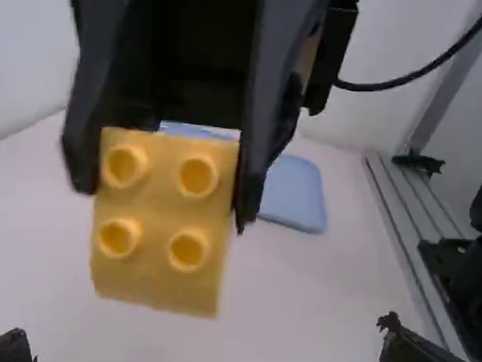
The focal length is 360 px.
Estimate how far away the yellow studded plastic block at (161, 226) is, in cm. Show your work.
Real size ≈ 3.9 cm
Edge pixels: (153, 308), (170, 135)
Size in the image = sqrt((170 - 153)^2 + (308 - 135)^2) = 174 px
Distance from the camera = focal length * real size / size in the image = 360 * 3.9 / 174 = 8.1 cm
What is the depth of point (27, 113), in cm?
66.0
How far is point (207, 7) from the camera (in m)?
0.120
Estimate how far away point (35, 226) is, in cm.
43.7
